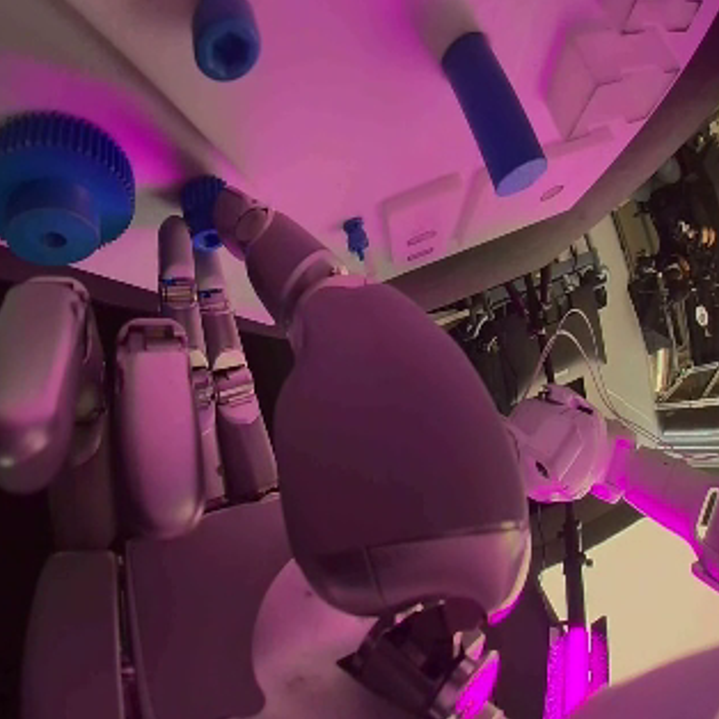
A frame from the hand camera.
The surface at (459, 236) and the surface at (200, 108) are 24.8 centimetres apart.
In camera coordinates, the surface at (172, 214) has a depth of 12.1 centimetres.
The camera depth at the surface at (459, 236) is 27.4 centimetres.
